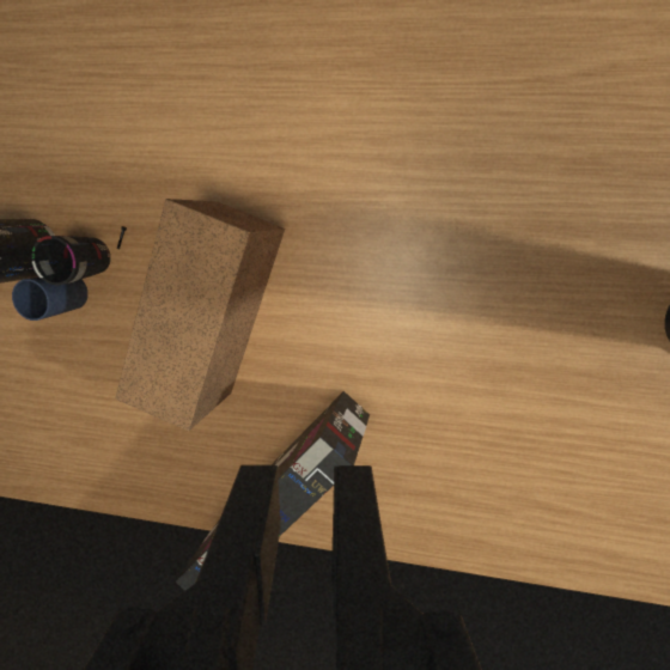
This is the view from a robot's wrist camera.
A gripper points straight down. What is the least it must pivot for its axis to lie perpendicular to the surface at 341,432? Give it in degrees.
90 deg.
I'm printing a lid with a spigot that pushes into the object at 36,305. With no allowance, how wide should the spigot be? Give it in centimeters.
4.5cm.
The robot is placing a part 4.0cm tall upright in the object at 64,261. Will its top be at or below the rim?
Yes.
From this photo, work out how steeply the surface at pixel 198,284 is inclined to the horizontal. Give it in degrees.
0 deg.
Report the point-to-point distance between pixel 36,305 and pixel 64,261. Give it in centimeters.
6.6cm.
